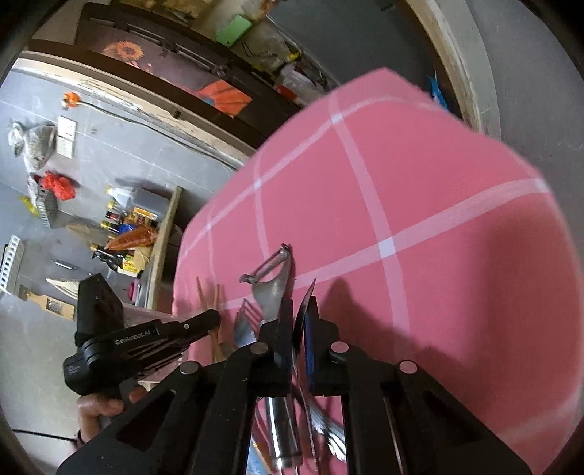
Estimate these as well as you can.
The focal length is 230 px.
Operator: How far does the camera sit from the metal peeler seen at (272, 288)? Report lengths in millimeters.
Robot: 165mm.
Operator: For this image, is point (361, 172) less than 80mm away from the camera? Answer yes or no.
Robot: No.
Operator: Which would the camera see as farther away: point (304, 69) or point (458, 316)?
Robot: Point (304, 69).
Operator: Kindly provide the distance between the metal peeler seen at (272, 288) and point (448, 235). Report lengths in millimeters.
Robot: 124mm.
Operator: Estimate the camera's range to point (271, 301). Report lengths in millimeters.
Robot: 161mm.
